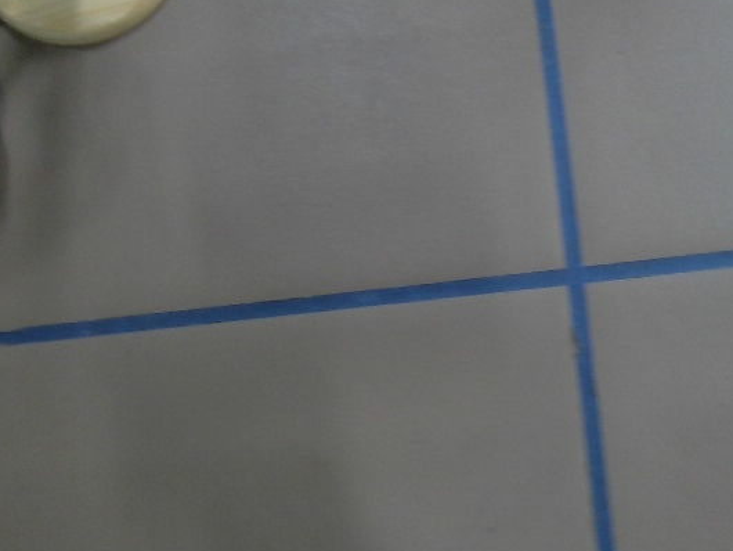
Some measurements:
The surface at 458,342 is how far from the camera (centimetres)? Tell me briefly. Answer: About 36.9 cm.
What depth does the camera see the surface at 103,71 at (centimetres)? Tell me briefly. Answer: It's roughly 39.1 cm from the lens.
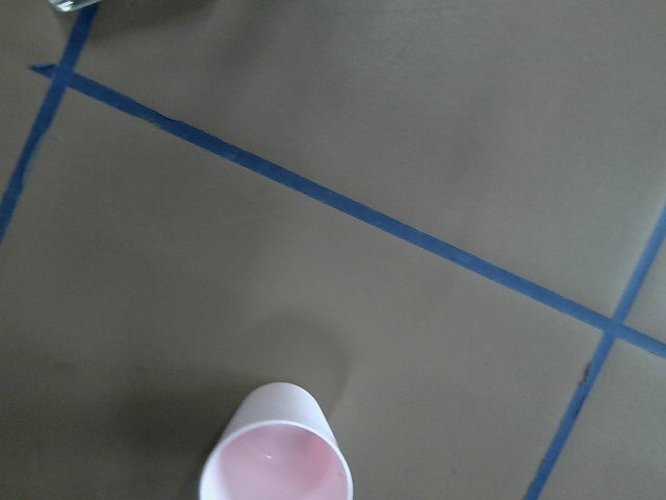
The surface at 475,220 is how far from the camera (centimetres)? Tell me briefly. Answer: About 32.4 cm.
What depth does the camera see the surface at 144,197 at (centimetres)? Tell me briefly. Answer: It's roughly 30.6 cm from the lens.
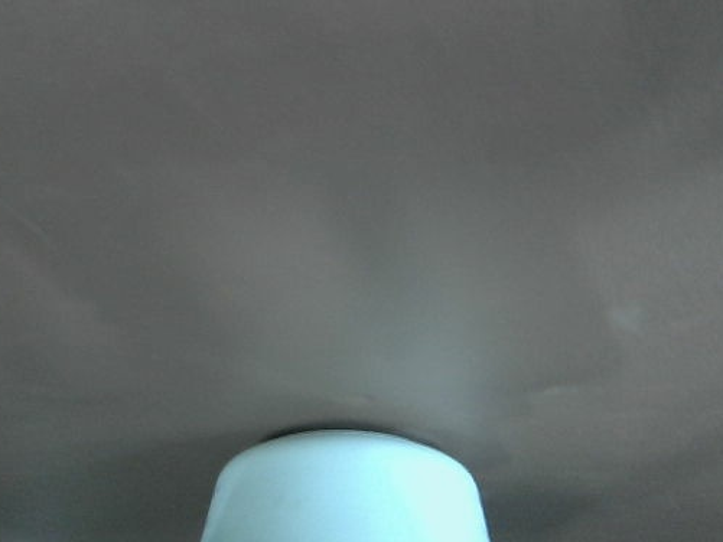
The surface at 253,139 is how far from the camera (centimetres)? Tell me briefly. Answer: About 7.5 cm.
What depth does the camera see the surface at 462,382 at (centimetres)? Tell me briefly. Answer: It's roughly 12.1 cm from the lens.
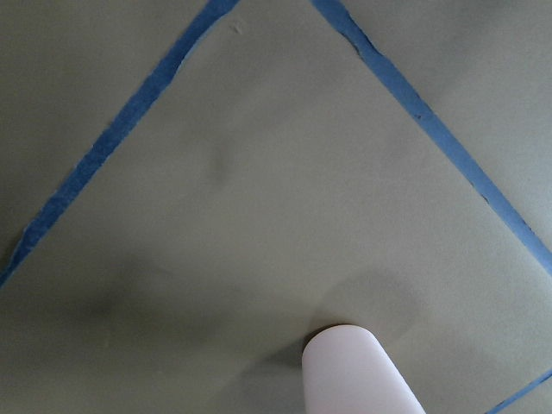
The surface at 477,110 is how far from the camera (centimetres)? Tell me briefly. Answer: About 22.1 cm.
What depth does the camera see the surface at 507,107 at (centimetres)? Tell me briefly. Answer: It's roughly 22.3 cm from the lens.
